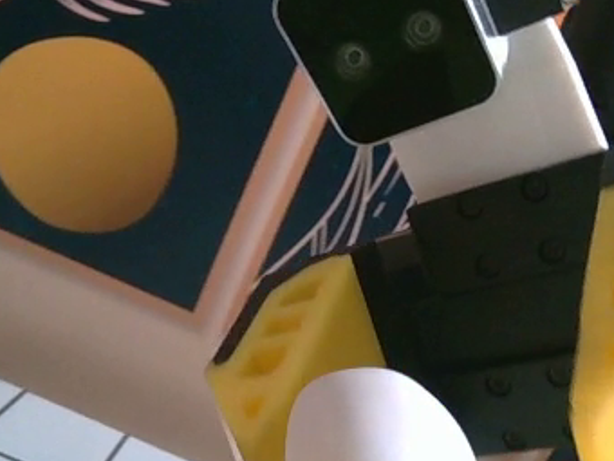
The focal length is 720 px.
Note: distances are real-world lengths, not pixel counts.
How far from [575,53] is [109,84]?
0.522 meters

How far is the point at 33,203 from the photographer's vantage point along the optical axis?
0.702m

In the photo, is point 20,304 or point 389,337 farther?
point 20,304

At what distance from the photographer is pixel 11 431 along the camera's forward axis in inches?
24.08

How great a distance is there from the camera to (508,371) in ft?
0.565

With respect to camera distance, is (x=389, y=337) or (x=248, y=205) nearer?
(x=389, y=337)

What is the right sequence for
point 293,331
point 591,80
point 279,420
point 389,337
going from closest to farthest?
point 279,420
point 293,331
point 389,337
point 591,80

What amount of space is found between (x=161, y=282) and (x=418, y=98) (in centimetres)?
57.0

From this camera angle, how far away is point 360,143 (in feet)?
0.588

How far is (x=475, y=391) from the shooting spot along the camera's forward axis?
177 mm

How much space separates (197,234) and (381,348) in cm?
54.0

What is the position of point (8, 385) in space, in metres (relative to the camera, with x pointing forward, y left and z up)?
(0.669, 0.270, -0.142)

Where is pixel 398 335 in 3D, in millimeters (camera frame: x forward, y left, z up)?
(176, -23, -26)

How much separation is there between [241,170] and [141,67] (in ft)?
0.405

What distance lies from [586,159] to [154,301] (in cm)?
59.8

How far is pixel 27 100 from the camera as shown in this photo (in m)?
0.682

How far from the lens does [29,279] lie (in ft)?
2.353

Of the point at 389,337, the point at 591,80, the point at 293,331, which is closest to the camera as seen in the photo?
the point at 293,331

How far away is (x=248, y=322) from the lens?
0.161 meters

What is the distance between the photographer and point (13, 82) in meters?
0.679

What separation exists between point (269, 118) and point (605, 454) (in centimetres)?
59.5

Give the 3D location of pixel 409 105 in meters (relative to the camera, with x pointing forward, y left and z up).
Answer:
(0.169, -0.024, 0.029)
